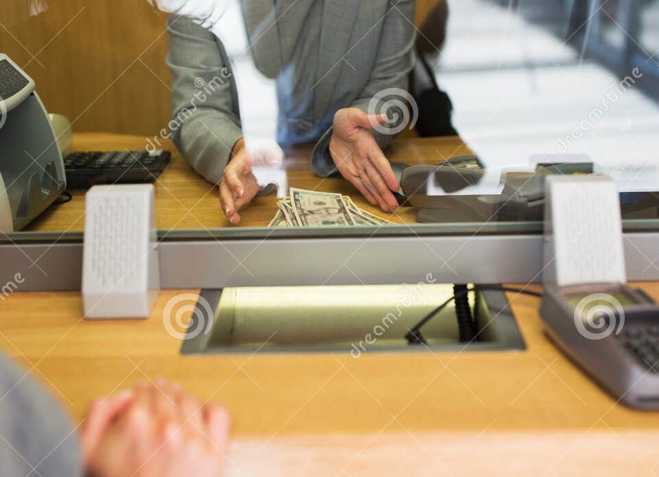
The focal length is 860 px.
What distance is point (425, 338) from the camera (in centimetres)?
129

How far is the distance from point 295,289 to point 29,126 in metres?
0.47

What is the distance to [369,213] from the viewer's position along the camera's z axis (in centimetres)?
133

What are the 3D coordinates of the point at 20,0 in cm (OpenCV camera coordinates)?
(-44, -34, 122)

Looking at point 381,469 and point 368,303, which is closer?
point 381,469

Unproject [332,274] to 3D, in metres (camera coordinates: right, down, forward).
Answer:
(0.00, 0.05, 1.29)

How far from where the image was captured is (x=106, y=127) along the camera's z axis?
1.28 m

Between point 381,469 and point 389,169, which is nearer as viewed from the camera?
point 381,469

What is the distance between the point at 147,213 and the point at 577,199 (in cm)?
61

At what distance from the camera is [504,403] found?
1023 millimetres

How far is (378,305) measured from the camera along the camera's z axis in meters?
1.30

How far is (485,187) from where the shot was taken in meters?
1.36

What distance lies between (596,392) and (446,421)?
0.19 m

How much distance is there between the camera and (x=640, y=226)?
1.28m

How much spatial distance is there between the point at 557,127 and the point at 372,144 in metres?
0.29

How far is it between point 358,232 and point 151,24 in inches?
17.0

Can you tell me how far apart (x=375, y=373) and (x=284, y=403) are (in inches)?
5.3

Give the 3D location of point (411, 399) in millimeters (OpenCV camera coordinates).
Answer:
(98, 192, 1037)

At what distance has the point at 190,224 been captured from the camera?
1.29 metres

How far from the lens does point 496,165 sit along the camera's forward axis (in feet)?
4.50
